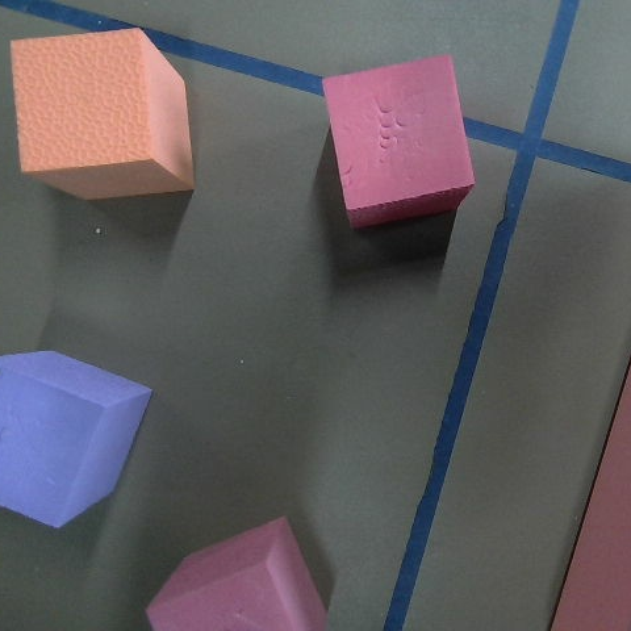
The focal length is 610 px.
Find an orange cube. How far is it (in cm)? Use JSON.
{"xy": [101, 112], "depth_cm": 27.3}
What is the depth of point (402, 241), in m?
0.333
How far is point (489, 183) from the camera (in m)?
0.334
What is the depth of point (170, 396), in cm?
33.3
